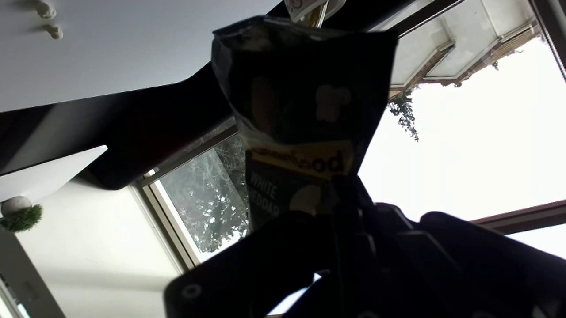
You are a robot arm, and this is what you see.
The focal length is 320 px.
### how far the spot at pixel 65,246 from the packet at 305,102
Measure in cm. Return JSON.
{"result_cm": 218}

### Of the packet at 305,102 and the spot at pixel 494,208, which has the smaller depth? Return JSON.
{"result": "packet at 305,102"}

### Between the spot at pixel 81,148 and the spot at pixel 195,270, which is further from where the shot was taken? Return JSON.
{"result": "spot at pixel 81,148"}

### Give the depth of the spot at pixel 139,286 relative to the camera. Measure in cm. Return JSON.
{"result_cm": 212}

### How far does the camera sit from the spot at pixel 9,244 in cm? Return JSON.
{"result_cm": 169}

